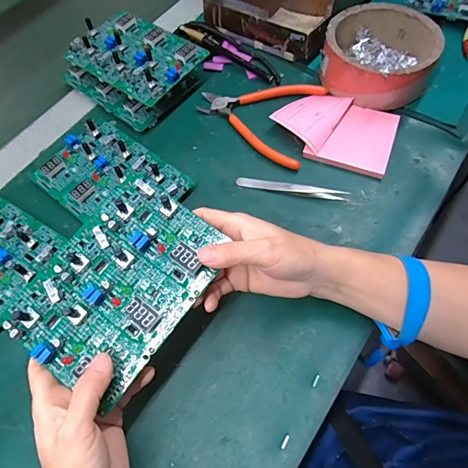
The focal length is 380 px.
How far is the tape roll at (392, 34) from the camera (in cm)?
44.3
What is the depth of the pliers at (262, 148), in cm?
44.7
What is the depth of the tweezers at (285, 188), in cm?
39.5
